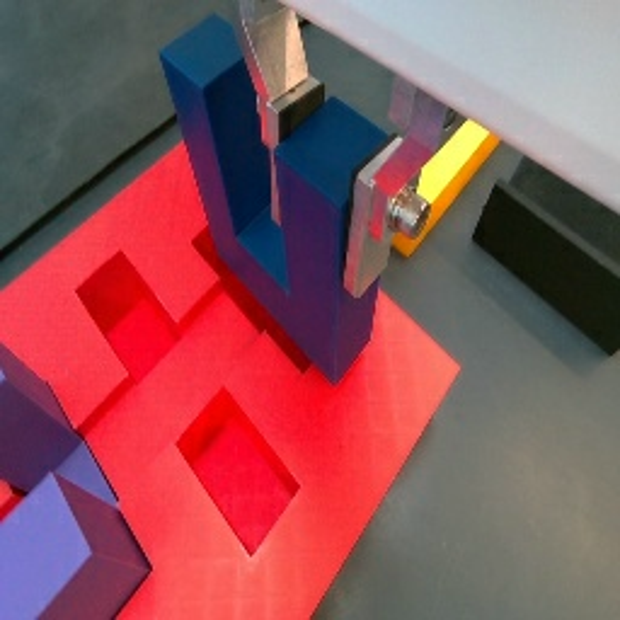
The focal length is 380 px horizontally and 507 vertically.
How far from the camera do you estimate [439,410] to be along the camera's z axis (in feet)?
0.855

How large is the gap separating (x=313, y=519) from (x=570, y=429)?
0.626 ft

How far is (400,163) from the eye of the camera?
0.355 feet

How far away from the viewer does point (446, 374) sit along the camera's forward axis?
21.3 cm

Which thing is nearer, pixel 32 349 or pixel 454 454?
pixel 32 349

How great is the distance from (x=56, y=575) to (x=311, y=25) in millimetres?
464

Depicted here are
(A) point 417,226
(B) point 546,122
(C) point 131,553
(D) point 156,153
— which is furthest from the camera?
(D) point 156,153

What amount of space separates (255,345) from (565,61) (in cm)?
18.2

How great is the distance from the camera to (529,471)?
244mm

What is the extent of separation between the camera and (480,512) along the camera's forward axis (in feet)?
0.769

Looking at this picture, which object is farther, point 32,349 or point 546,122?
point 32,349

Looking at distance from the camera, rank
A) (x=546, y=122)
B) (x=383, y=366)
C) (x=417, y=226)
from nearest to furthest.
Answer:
(x=546, y=122) < (x=417, y=226) < (x=383, y=366)

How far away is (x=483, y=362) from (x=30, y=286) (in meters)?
0.308

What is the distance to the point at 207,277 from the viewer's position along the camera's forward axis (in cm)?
24.0

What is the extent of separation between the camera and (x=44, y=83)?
1.030ft

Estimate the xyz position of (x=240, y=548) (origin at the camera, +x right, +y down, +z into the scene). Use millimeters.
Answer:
(-29, 84, 179)

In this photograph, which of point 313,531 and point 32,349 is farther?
point 32,349

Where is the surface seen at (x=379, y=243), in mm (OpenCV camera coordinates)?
(26, -18, 130)

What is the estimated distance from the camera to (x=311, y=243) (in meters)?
0.140

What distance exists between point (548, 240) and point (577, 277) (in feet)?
0.090

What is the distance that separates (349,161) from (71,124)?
1.014ft

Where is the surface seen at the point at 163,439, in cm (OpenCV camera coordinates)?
(-7.7, 5.3, 20.9)

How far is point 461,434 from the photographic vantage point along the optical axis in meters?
0.254
